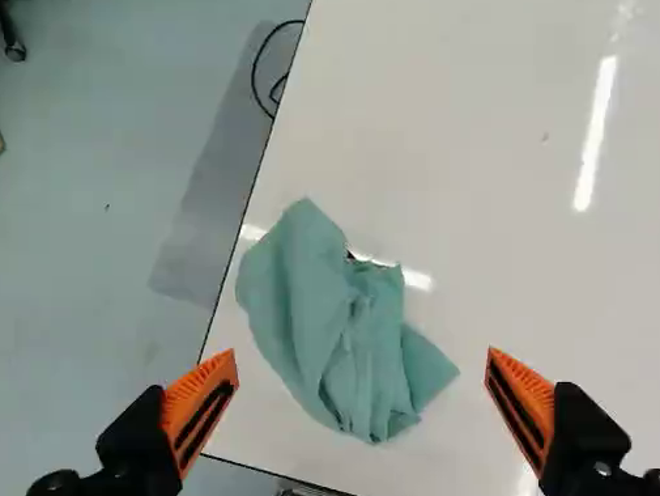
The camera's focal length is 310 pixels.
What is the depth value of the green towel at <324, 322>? 9.4 inches
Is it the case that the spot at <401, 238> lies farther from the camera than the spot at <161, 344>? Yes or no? No
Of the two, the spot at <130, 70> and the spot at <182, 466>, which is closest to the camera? The spot at <182, 466>
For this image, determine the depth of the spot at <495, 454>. 9.8 inches
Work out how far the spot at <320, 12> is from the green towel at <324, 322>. 14.6 inches
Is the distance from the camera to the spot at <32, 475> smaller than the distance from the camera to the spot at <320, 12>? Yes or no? No
